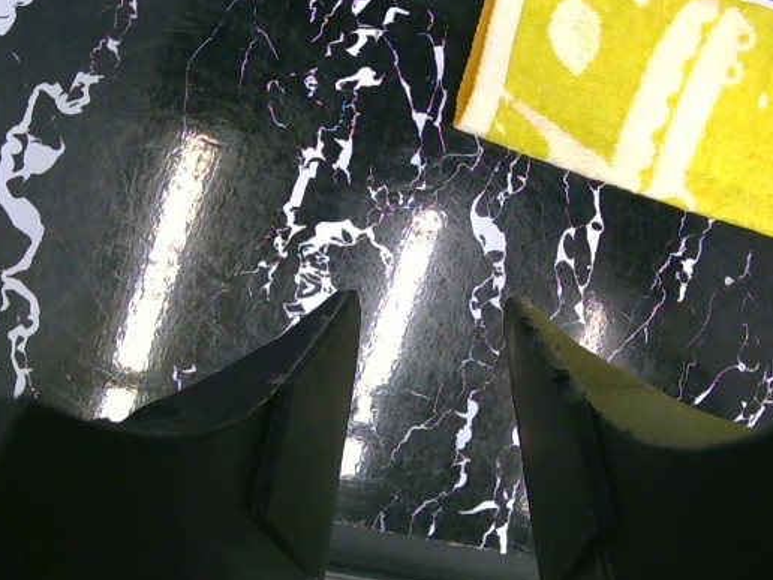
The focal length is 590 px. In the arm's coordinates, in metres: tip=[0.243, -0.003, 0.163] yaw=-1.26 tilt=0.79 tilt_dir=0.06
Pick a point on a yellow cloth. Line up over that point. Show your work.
Yellow cloth: at (625, 66)
Where the gripper would land: (361, 239)
Gap right in the image ≈ 0.140 m
Gap up in the image ≈ 0.092 m
Image right, in the arm's axes = (cos(yaw), sin(yaw)) = (cos(-1.26), sin(-1.26)) = (0.306, -0.952)
Image up, in the arm's axes = (-sin(yaw), cos(yaw)) = (0.952, 0.306)
Move = gap right × image right + gap up × image up = 0.140 × (0.306, -0.952) + 0.092 × (0.952, 0.306) = (0.130, -0.105) m
Goal = tip + move = (0.243, -0.003) + (0.130, -0.105) = (0.373, -0.108) m
Distance to move = √(0.130² + (-0.105)²) = 0.167 m
Lined up to begin with (within 0.02 m)? 0.167 ≥ 0.02, so no
